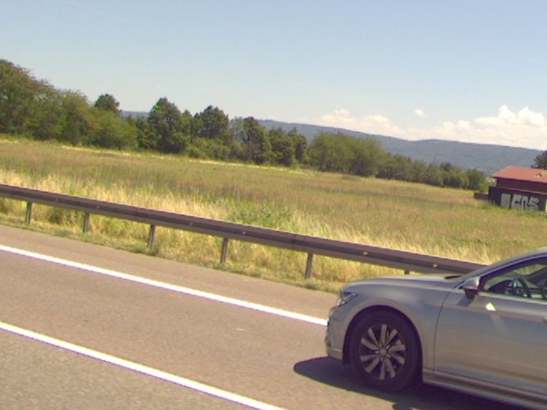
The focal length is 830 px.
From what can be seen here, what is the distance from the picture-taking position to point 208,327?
9.03 meters

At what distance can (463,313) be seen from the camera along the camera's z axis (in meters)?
6.42

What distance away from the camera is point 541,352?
600cm

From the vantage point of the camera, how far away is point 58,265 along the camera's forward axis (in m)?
13.1

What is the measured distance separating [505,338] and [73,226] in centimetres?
1695

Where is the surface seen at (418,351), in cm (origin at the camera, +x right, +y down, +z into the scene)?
(118, 113, 664)

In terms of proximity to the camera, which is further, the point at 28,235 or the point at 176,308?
the point at 28,235

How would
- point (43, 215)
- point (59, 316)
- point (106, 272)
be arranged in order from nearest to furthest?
point (59, 316), point (106, 272), point (43, 215)

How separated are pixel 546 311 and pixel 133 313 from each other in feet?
16.4

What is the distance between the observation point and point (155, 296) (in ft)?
36.5

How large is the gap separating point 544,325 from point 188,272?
29.8 ft

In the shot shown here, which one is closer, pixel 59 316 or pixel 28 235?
pixel 59 316

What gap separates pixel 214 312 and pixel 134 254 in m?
6.46

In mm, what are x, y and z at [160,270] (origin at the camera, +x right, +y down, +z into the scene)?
(-1866, 1048, 14342)

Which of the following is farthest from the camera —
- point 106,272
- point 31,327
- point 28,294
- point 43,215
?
point 43,215

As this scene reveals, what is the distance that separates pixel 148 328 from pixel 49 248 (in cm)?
753

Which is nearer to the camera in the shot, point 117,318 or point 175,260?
point 117,318

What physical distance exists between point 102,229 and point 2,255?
7477 millimetres

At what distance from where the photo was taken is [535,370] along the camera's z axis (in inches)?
236

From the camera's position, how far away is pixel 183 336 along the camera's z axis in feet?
27.6

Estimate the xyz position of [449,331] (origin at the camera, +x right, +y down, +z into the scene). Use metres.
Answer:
(1.39, 0.96, 6.48)

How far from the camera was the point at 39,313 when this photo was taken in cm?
881

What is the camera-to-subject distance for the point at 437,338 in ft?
21.4
